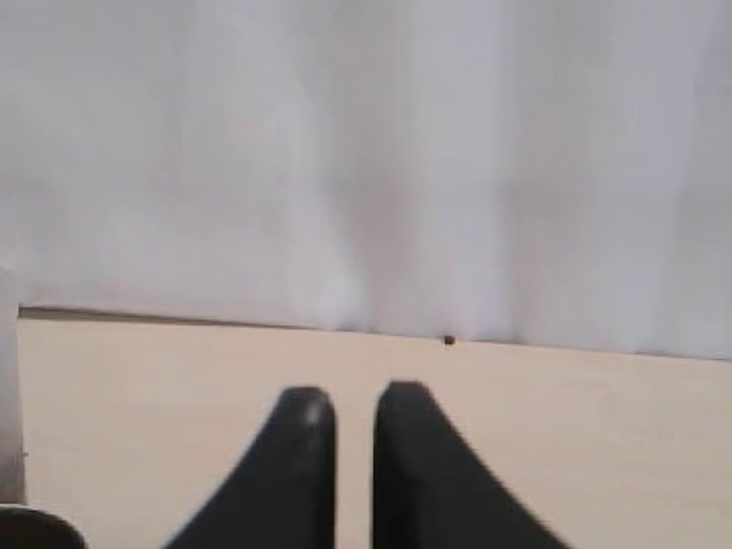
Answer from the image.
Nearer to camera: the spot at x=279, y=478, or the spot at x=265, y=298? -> The spot at x=279, y=478.
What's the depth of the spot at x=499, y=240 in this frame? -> About 70.2 cm.
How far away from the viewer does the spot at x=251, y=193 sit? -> About 70.7 cm.
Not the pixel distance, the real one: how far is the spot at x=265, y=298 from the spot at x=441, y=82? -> About 20.5 cm.
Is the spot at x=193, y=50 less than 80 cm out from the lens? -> Yes.
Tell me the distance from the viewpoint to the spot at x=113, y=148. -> About 70.4 cm.
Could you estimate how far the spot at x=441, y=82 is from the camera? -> About 66.0 cm.
